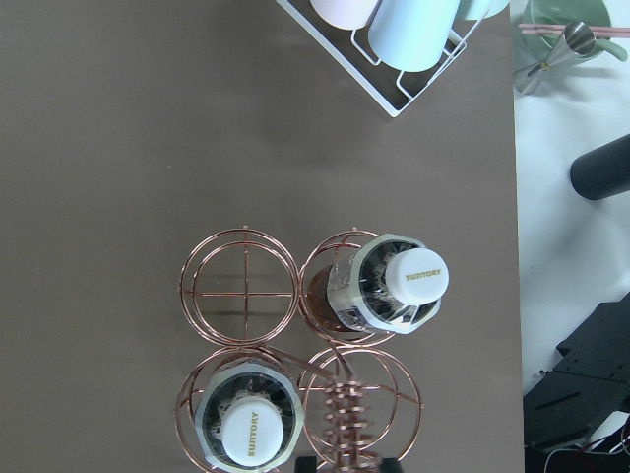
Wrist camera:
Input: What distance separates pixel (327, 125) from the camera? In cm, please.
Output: 51.3 centimeters
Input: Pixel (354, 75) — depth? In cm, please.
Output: 52.4 centimeters
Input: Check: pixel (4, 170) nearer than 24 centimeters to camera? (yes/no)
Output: no
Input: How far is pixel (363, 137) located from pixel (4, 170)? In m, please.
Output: 0.369 meters
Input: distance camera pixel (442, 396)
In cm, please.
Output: 48.4 centimeters
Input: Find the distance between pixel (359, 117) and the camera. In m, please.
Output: 0.522 meters
